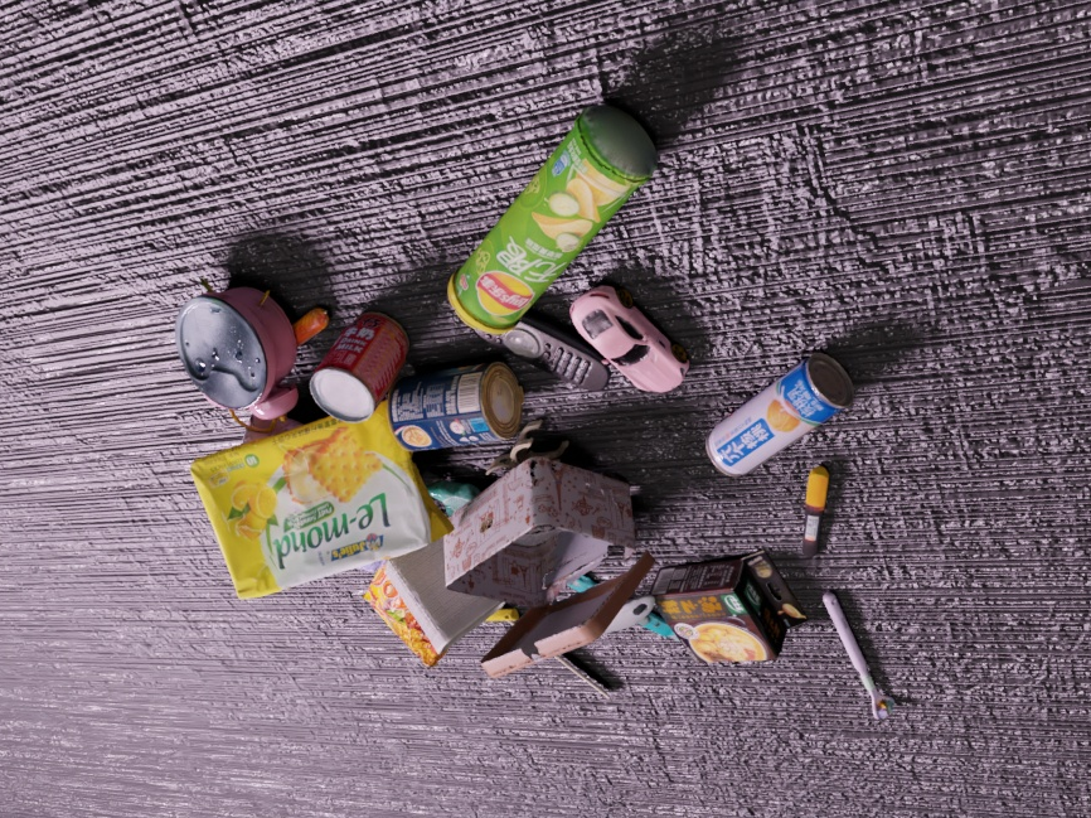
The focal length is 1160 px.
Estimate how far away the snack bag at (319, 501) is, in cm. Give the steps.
Edges: (213, 531), (416, 466)
True size across the line of sight ≈ 21.7 cm
Apparent size = √((416 − 213)² + (531 − 466)²) = 213 px
Depth = focal length × true size ÷ apparent size = 1160 × 21.7 ÷ 213 = 118.2 cm
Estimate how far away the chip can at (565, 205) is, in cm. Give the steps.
Edges: (637, 120), (458, 317)
True size across the line of sight ≈ 21.5 cm
Apparent size = √((637 − 458)² + (317 − 120)²) = 266 px
Depth = focal length × true size ÷ apparent size = 1160 × 21.5 ÷ 266 = 93.8 cm
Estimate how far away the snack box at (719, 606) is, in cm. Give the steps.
Edges: (661, 614), (806, 614)
True size across the line of sight ≈ 15.2 cm
Apparent size = 806 − 661 = 145 px
Depth = focal length × true size ÷ apparent size = 1160 × 15.2 ÷ 145 = 121.6 cm
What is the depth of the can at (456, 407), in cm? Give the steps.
Edges: (390, 417), (523, 398)
True size across the line of sight ≈ 13.0 cm
Apparent size = √((523 − 390)² + (417 − 398)²) = 134 px
Depth = focal length × true size ÷ apparent size = 1160 × 13.0 ÷ 134 = 112.5 cm
